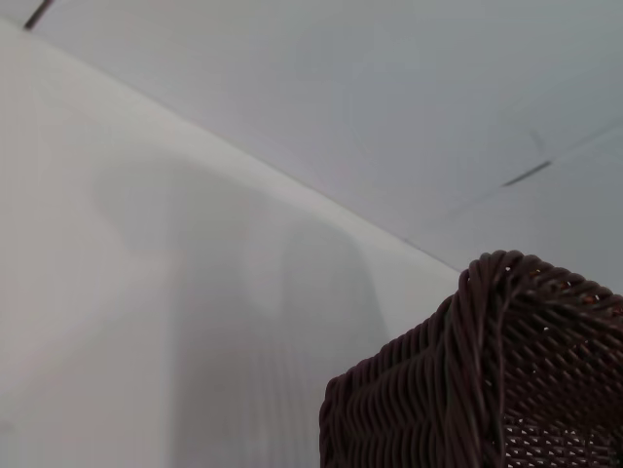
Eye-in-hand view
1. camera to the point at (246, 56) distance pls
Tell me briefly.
The depth of the point at (246, 56) is 13.8 inches.
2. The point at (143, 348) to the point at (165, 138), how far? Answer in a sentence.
The segment joining the point at (143, 348) and the point at (165, 138) has a length of 5.6 inches.
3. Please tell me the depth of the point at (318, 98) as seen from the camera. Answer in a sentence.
From the lens, the point at (318, 98) is about 15.1 inches away.
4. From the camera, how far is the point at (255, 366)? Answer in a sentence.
Looking through the camera, the point at (255, 366) is about 13.3 inches away.
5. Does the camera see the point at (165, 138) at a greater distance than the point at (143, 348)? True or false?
true
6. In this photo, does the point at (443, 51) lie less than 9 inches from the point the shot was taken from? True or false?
false
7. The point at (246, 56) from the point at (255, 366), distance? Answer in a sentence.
The distance separating the point at (246, 56) and the point at (255, 366) is roughly 7.1 inches.
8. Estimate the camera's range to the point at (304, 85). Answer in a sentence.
The range from the camera to the point at (304, 85) is 14.7 inches.
